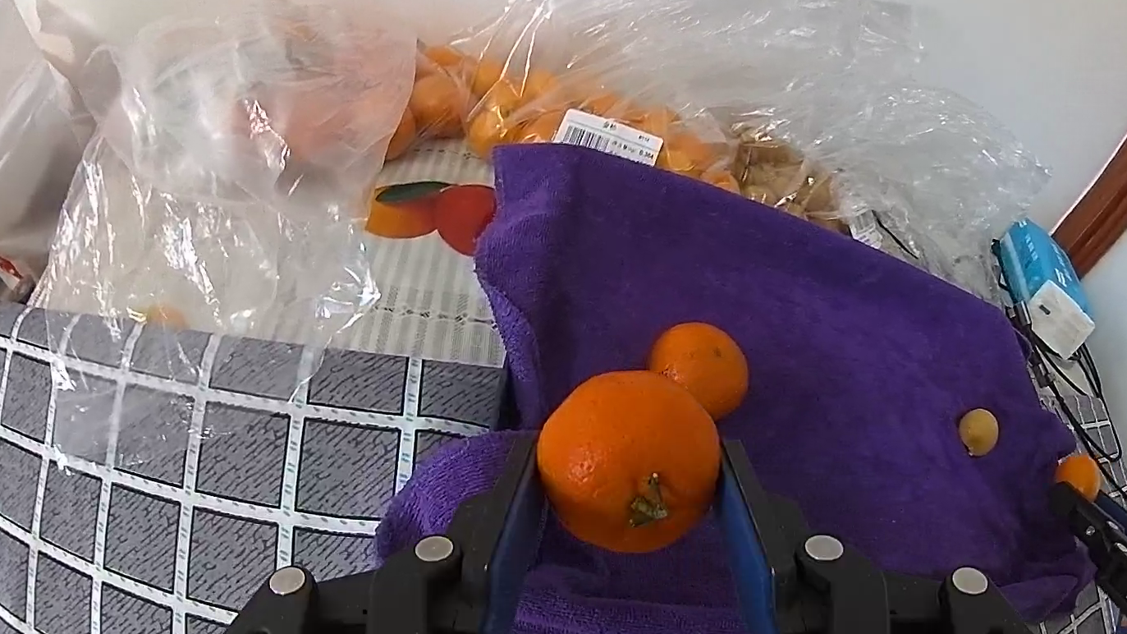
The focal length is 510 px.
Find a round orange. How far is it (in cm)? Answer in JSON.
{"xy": [628, 456], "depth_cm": 9.5}
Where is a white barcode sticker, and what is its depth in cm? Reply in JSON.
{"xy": [583, 130], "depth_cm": 26.1}
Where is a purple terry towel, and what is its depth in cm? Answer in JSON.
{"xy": [870, 356], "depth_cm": 26.5}
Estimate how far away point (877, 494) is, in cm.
21.0
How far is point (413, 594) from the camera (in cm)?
6.1
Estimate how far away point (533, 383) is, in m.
0.16
